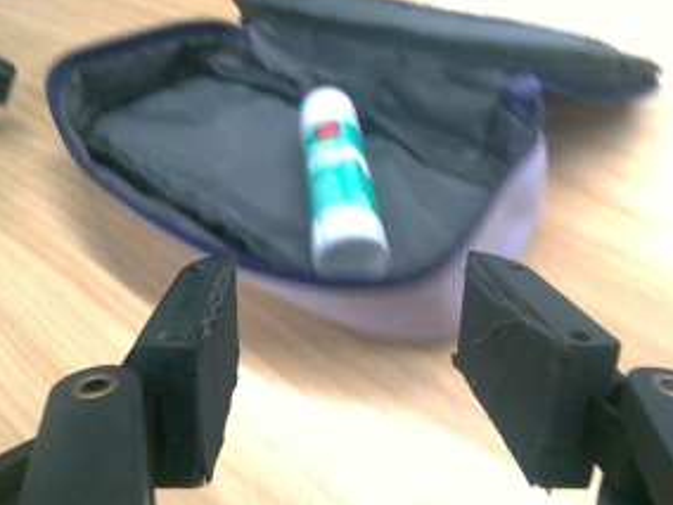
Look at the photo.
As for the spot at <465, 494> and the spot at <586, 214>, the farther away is the spot at <586, 214>.
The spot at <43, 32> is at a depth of 37.6 cm.
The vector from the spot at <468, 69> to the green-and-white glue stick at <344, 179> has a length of 8.2 cm.
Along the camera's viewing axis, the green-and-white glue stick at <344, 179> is 18.5 cm out.
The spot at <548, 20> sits 33.0 cm from the camera.
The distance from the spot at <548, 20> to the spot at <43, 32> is 35.6 cm.
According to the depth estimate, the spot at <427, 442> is 15.2 cm from the camera.
